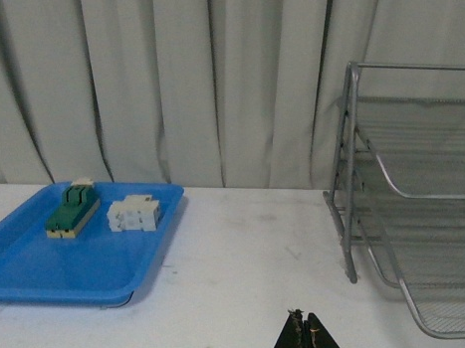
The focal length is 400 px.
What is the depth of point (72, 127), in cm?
68.6
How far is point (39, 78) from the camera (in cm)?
64.0
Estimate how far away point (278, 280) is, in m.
0.53
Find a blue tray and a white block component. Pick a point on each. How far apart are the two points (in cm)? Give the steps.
Blue tray: pixel (16, 264), depth: about 56.2 cm
White block component: pixel (137, 212), depth: about 63.7 cm
Gap across the image: about 17.0 cm
Depth gap = 63.7 - 56.2 = 7.5 cm
Straight-line distance = sqrt(gap across the image^2 + depth gap^2) = sqrt(17.0^2 + 7.5^2) = 18.6 cm
